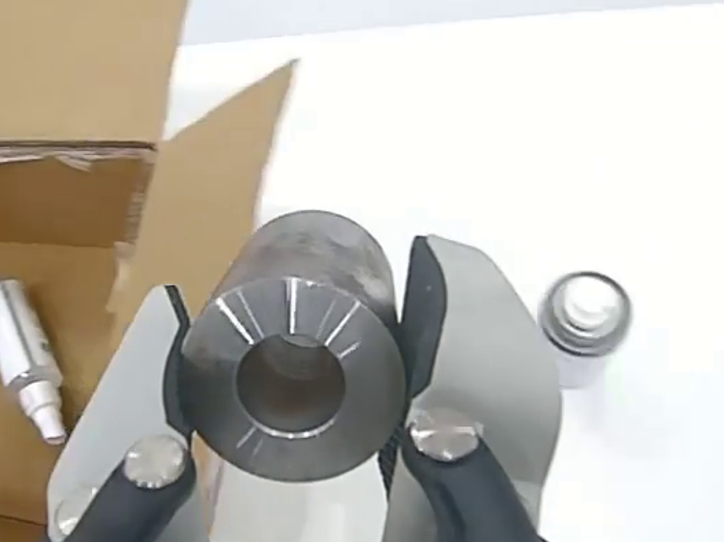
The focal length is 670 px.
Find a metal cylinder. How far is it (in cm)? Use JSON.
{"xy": [293, 375], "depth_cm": 10.8}
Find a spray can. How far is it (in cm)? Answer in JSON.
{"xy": [587, 309], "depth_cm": 31.7}
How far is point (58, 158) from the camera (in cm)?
38.0
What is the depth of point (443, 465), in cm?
7.9
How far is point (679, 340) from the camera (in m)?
0.402
